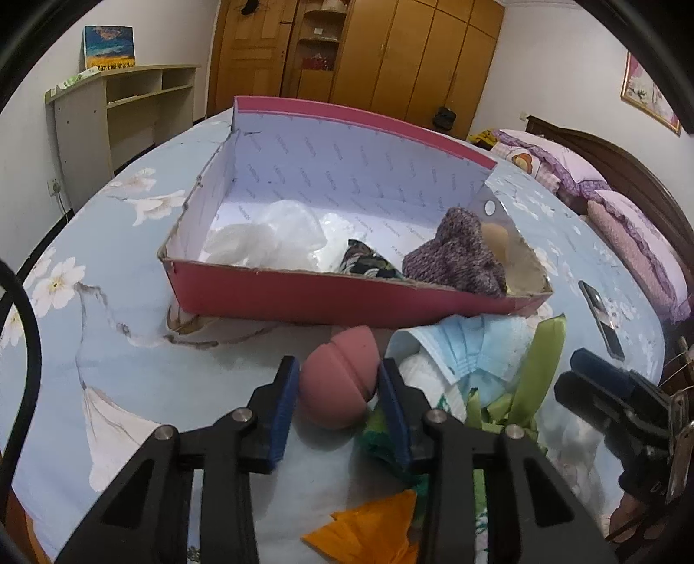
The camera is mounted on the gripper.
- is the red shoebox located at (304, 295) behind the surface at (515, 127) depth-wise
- nope
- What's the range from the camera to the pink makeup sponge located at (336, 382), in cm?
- 11.0 cm
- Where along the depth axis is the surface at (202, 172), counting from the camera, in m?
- 0.153 m
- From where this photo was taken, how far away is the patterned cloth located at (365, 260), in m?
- 0.149 m
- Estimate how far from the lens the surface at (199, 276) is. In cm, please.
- 11.9 cm
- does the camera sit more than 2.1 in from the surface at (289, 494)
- yep
